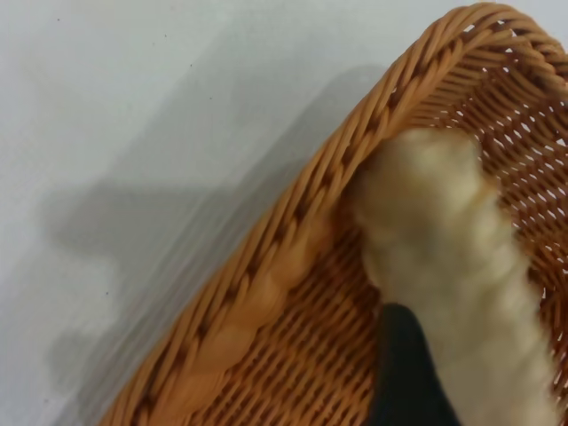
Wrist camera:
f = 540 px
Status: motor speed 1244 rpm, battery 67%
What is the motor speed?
1244 rpm
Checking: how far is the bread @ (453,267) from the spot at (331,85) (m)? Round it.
0.12
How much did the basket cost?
I can't tell the basket's price from a photo.
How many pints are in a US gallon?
There are 8 US pints in a US gallon.
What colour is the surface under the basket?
White or light grey
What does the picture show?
A blurry, pale tan object, possibly bread, lies in a brown woven basket on a white surface, with a dark blurred shape in front.
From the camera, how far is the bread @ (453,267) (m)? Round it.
0.22
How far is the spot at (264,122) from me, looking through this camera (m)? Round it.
0.28
